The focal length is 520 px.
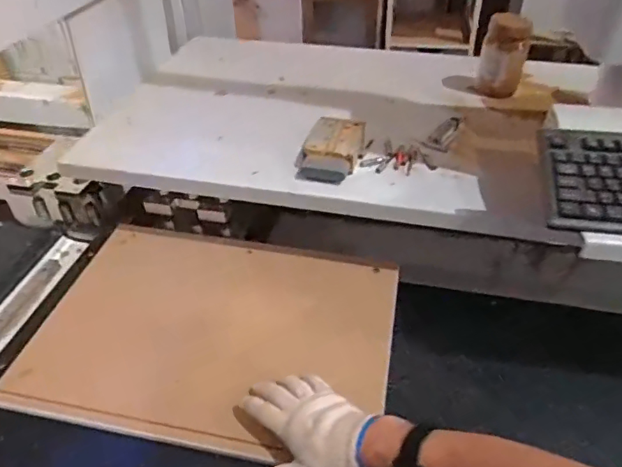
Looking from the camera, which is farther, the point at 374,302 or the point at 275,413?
the point at 374,302

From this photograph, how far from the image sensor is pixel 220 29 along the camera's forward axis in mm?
1398

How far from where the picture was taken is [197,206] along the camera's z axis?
89.8 cm

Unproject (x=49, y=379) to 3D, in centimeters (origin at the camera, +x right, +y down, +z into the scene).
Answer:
(-35.7, 20.0, 69.8)

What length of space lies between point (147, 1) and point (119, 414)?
0.821 meters

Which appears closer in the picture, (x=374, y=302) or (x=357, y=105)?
(x=374, y=302)

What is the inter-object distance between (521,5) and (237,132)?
50.40 inches

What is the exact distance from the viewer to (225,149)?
34.68 inches

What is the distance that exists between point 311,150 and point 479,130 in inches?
12.13

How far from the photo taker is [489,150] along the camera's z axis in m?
0.838

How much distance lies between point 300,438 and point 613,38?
647mm

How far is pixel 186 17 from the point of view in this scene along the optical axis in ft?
4.332

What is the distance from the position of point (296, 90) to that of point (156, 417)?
676 mm

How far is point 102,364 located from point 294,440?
0.998ft

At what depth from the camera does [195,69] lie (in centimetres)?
113.6

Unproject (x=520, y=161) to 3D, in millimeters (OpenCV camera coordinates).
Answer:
(298, -102, 751)

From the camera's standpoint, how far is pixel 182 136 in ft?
2.960

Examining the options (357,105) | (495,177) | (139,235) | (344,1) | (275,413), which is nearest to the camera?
(275,413)

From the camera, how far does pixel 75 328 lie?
748mm

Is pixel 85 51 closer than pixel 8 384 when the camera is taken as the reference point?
No

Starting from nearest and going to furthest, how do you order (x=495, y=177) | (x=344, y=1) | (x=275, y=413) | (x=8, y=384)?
(x=275, y=413) → (x=8, y=384) → (x=495, y=177) → (x=344, y=1)

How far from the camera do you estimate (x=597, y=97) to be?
36.80 inches

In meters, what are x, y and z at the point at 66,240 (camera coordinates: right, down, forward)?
(-0.461, 0.013, 0.968)
